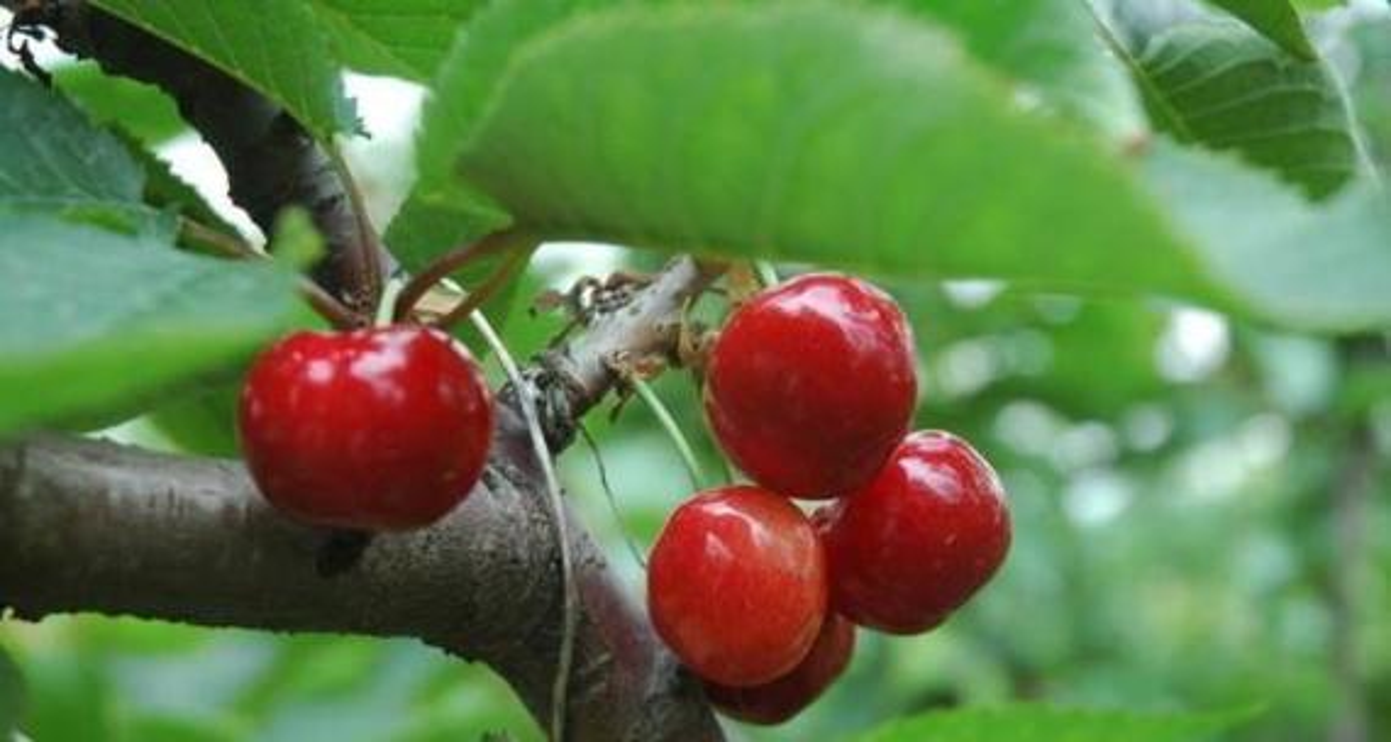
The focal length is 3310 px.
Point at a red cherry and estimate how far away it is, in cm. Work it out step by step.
Position in the image: (367, 425)
Endpoints: (240, 425), (491, 425)
Apparent span = 491 - 240 = 251 px
Actual span: about 2.5 cm
Depth = focal length * actual span / apparent span = 3310 * 2.5 / 251 = 33.0 cm
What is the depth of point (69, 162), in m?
0.355
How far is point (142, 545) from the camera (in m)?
0.346
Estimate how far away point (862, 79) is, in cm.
27.8
